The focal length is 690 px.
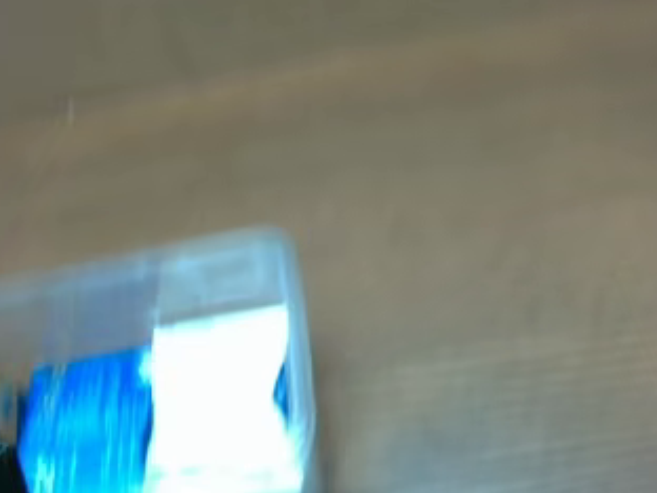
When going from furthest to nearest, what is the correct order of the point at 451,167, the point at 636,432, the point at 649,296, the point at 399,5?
the point at 399,5 > the point at 451,167 > the point at 649,296 > the point at 636,432

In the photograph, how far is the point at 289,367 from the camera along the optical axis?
378 mm

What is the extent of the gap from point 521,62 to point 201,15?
0.30 metres

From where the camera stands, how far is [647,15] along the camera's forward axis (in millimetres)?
627

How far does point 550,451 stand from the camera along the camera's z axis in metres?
0.37

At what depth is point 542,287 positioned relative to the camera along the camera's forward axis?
1.454 feet

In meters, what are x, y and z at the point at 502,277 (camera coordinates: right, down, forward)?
(0.116, 0.020, 0.455)

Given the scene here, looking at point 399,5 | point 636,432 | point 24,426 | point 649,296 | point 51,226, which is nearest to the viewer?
point 636,432

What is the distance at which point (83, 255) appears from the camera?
1.769 ft

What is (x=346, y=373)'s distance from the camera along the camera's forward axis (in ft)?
1.40

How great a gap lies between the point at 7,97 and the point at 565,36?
54.5cm

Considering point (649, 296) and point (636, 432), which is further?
point (649, 296)

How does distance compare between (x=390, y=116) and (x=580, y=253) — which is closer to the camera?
(x=580, y=253)

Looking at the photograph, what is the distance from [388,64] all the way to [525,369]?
0.35m

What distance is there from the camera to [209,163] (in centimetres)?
59.1

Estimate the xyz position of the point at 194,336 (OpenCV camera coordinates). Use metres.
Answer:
(-0.079, 0.053, 0.407)

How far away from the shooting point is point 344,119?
59.9cm

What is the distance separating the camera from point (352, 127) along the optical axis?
0.59 m

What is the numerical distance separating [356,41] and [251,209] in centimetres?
22.9

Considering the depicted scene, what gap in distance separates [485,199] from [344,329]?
150mm

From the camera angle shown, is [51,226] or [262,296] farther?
[51,226]

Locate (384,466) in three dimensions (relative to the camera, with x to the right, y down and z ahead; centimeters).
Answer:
(3.1, 12.2, 38.2)

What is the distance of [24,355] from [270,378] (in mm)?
160
